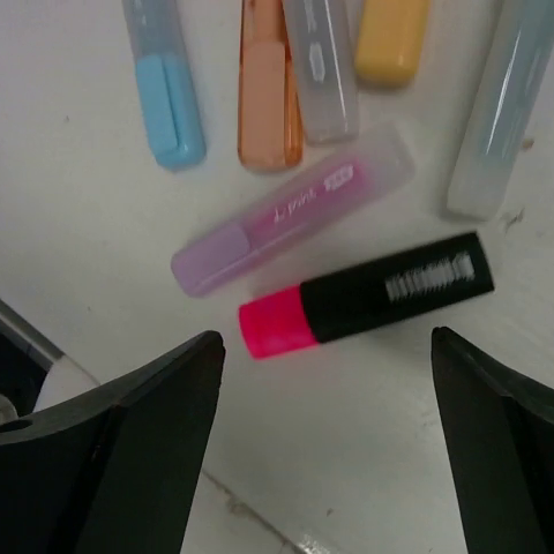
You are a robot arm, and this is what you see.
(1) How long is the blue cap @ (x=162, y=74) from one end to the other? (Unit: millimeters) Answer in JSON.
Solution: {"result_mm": 47}
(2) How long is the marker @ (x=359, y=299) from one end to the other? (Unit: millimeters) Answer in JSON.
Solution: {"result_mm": 101}
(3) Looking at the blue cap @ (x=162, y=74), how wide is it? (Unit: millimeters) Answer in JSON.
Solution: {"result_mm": 23}
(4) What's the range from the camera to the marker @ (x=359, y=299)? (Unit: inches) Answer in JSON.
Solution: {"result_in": 7}
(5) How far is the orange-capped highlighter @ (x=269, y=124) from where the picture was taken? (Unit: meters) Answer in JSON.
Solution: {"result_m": 0.18}
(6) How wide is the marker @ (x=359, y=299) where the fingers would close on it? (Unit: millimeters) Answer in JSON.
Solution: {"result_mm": 24}
